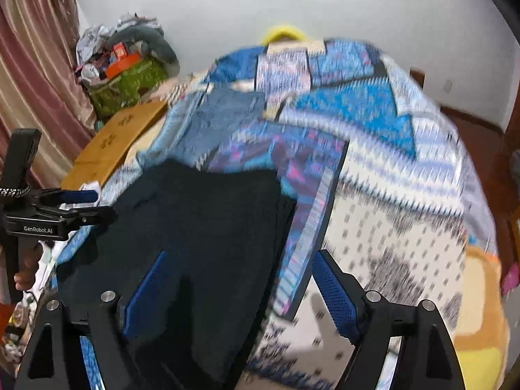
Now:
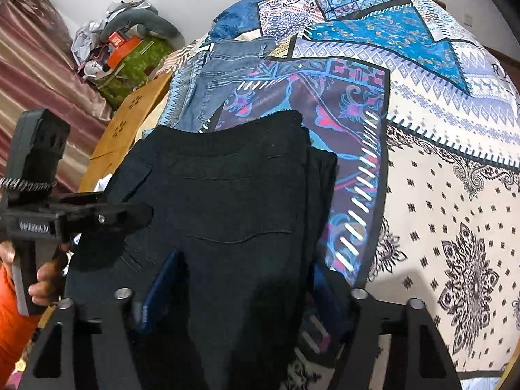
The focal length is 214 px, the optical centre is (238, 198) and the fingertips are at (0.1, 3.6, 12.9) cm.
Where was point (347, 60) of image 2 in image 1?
[318, 131]
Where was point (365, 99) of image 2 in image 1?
[325, 162]
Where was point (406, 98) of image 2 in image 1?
[356, 163]
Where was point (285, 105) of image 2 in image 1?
[267, 159]
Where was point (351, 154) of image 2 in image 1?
[307, 199]
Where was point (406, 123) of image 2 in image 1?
[353, 180]
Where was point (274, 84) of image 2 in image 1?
[261, 141]
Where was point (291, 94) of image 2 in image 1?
[273, 151]
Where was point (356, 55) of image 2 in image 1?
[326, 126]
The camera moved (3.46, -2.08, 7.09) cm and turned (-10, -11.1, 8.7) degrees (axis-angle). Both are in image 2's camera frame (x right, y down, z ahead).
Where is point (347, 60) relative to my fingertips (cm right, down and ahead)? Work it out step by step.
Same point in image 1: (318, 131)
Lens distortion: too large to triangulate
Estimated depth: about 17.7 cm
Right of the camera: about 12.0 cm
Down from the camera: about -15.2 cm
Offset = (right, down, depth) - fingertips = (12.0, -15.2, 17.7) - (0.1, 3.6, 12.9) = (11.9, -18.8, 4.8) cm
Between the fingers? no
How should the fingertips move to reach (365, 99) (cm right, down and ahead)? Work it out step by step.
Same point in image 1: (325, 162)
Lens distortion: too large to triangulate
Estimated depth: about 17.0 cm
Right of the camera: about 12.7 cm
Down from the camera: about -9.9 cm
Offset = (right, down, depth) - fingertips = (12.7, -9.9, 17.0) - (0.1, 3.6, 12.9) = (12.6, -13.5, 4.1) cm
Between the fingers? no
